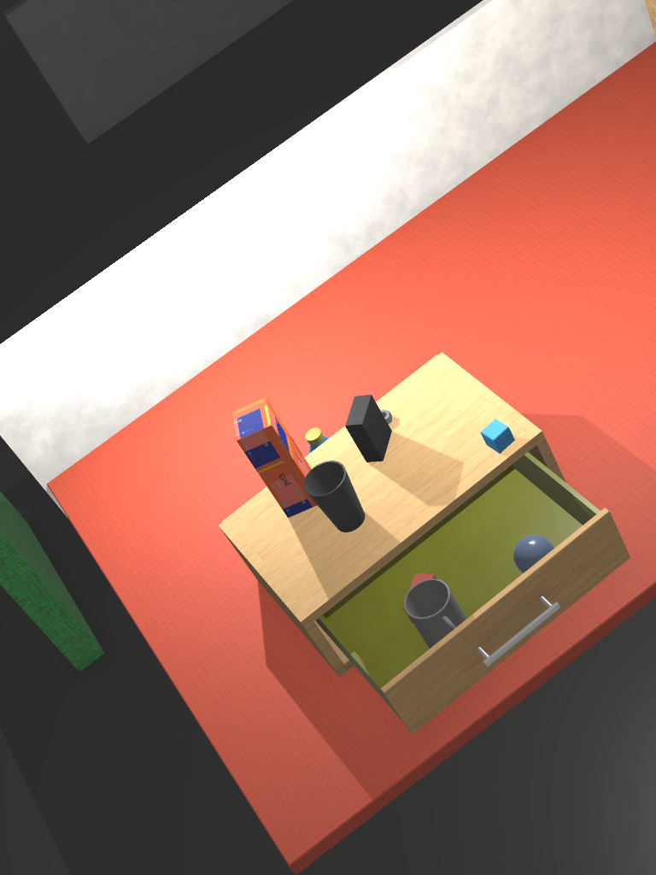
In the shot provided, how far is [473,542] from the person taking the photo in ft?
8.57

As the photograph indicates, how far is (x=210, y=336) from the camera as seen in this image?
3223mm

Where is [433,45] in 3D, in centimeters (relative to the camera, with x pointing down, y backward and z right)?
(-78.0, -312.9, 21.0)

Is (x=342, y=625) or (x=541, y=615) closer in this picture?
(x=541, y=615)

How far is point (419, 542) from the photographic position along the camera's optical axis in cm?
265.6

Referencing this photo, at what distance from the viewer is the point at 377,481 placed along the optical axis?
2.60 meters

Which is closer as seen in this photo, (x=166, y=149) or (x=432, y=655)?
(x=432, y=655)

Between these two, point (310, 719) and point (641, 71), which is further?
point (641, 71)

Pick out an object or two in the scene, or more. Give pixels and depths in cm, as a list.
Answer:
- ball [530, 551]: 246.5 cm
- cube [497, 436]: 250.8 cm

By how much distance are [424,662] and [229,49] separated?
354.0 centimetres

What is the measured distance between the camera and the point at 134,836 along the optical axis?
3305mm

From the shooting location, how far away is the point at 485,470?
2.52 meters

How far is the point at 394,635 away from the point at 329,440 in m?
0.37

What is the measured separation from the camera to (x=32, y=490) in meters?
4.23

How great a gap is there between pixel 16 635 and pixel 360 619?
1.52 m

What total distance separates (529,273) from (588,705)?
0.85 meters

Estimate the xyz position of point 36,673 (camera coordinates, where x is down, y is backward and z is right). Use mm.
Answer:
(564, -3751, -696)

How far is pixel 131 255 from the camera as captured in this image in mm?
3052
